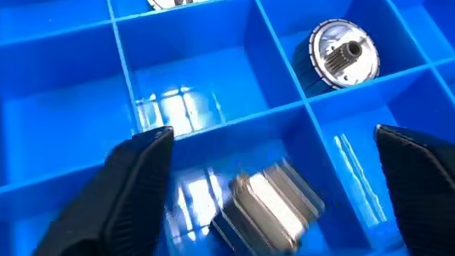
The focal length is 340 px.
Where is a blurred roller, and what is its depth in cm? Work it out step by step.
Position in the image: (266, 213)
Opposite edges: (228, 243), (306, 183)
Apparent size = √((306 - 228)² + (243 - 183)²) = 98 px
True size ≈ 3.3 cm
Depth = focal length · true size / apparent size = 340 · 3.3 / 98 = 11.4 cm
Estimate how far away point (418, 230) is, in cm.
7.9
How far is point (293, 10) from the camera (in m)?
0.162
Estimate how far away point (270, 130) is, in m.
0.133
